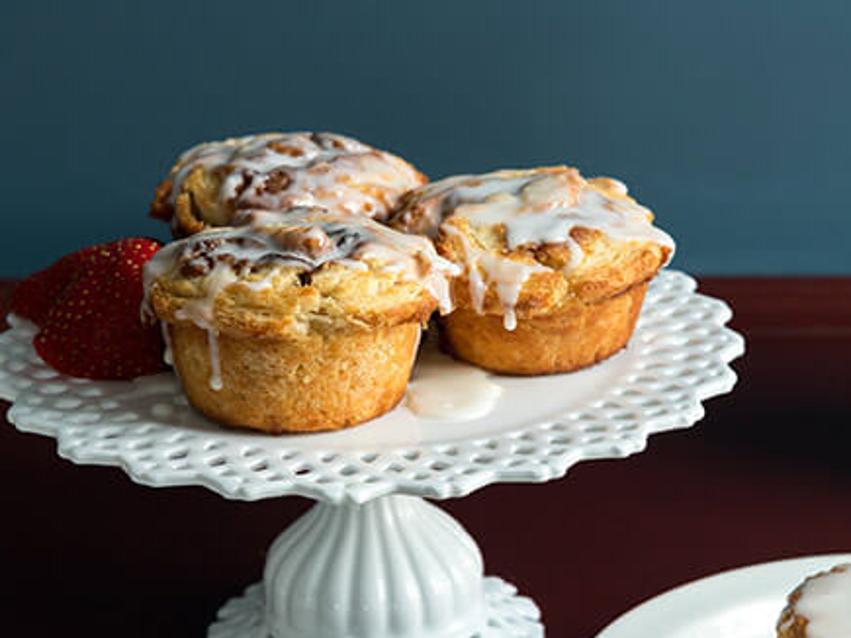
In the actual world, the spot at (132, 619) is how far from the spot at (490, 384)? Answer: Approximately 15 cm
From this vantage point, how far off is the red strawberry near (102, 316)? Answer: Approximately 85 cm
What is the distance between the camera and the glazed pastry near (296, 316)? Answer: Approximately 81 cm
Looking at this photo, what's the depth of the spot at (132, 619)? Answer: Approximately 93 cm
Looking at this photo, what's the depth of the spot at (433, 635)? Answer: Approximately 89 cm
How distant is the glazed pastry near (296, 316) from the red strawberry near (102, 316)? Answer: Approximately 7 cm
